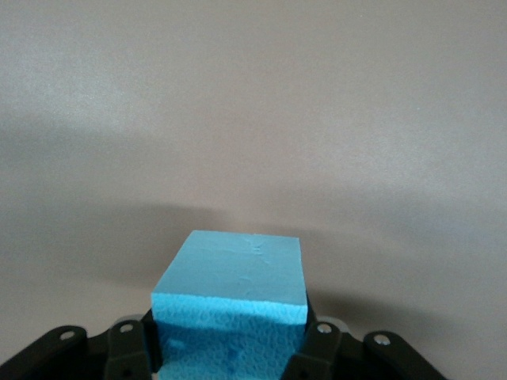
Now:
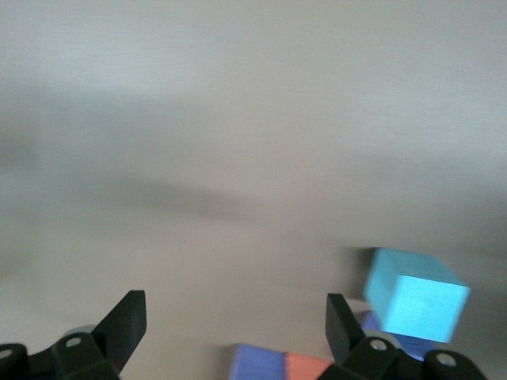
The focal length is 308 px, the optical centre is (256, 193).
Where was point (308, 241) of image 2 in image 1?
[333, 287]
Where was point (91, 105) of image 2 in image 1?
[67, 119]
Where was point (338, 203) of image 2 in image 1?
[368, 240]
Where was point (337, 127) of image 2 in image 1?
[367, 154]
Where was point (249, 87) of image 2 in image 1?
[270, 105]
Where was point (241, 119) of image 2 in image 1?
[259, 141]
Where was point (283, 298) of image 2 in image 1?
hidden
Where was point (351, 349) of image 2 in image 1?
on the gripper
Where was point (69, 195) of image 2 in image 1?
[24, 236]
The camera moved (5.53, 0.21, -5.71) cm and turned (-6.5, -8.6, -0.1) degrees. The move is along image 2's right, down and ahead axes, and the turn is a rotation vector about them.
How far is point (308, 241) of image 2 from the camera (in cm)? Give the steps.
In image 1: (333, 287)
Lens distortion: small
Without the rotation = (333, 287) rotated by (6.5, 8.6, 0.1) degrees = (381, 254)
Parallax in x = 381 − 308 = 73 px
Pixels from centre = 381 − 256 = 125 px
Depth = (focal length × move right − pixels from centre × move ahead) / parallax = (308 × 5.53 − 125 × (-5.71)) / 73 = (1703.24 − (-713.75)) / 73 = 2416.99 / 73 = 33.1 cm
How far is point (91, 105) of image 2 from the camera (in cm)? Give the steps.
In image 1: (67, 119)
Lens distortion: small
Without the rotation = (67, 119) rotated by (6.5, 8.6, 0.1) degrees = (121, 88)
Parallax in x = 121 − 91 = 30 px
Pixels from centre = 121 − 256 = -135 px
Depth = (focal length × move right − pixels from centre × move ahead) / parallax = (308 × 5.53 − (-135) × (-5.71)) / 30 = (1703.24 − 770.85) / 30 = 932.39 / 30 = 31.1 cm
